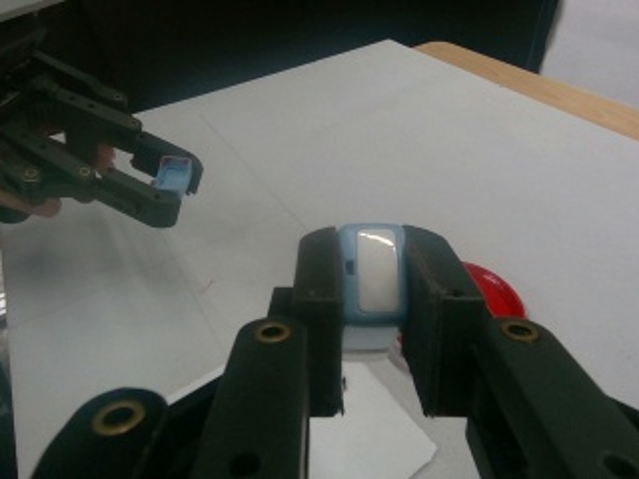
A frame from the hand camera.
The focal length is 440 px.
distance from the surface at (496, 228) to the surface at (86, 50) is roughly 102.2 cm
Along the camera's viewing axis, the surface at (496, 228) is 30.6 cm out.
The z-distance from the camera to the surface at (554, 70) is 157.2 cm.
The segment joining the surface at (604, 132) and the surface at (576, 208) has a length of 12.7 cm.
The camera is separated from the surface at (576, 208) by 31.5 cm.
Between the surface at (554, 28) and the surface at (226, 282), the one more in the foreground is the surface at (226, 282).
The z-distance from the camera to the surface at (86, 50) is 97.9 cm.
